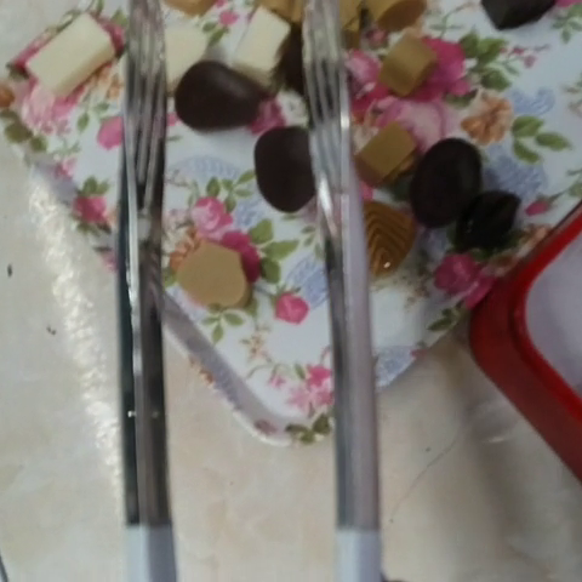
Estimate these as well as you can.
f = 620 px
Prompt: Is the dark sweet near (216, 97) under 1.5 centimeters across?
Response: no

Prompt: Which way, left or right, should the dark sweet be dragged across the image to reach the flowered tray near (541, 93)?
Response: right

